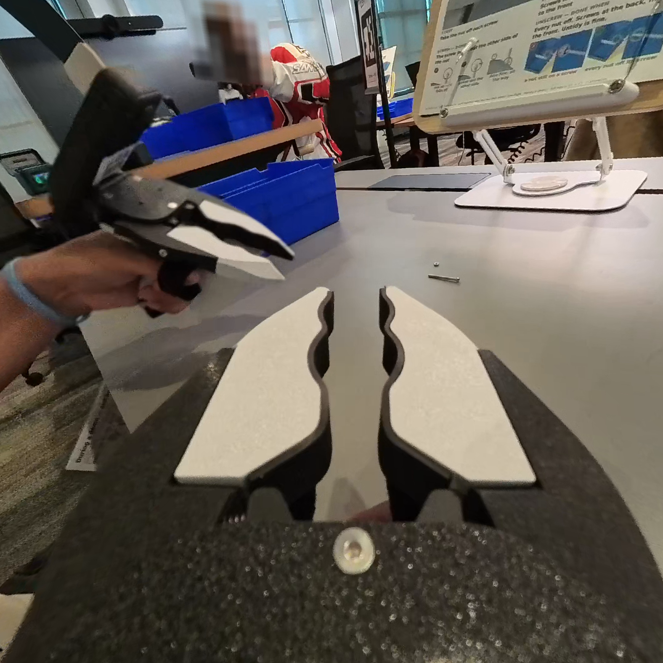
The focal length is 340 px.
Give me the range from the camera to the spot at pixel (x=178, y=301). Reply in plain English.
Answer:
About 32.9 centimeters from the camera.
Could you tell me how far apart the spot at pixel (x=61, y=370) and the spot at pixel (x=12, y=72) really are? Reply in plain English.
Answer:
They're about 298.0 centimeters apart.
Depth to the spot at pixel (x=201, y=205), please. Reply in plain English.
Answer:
Somewhere near 30.8 centimeters.
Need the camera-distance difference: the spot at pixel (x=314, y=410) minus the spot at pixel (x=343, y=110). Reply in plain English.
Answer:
I'd say -160.7 centimeters.
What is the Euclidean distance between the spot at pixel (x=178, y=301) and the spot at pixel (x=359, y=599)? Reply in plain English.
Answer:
About 32.4 centimeters apart.
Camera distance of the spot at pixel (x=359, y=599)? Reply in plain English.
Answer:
Somewhere near 4.6 centimeters.
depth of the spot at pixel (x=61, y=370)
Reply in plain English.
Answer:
It's about 203.4 centimeters away.
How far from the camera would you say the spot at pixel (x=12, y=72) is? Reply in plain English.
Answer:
309.7 centimeters from the camera.
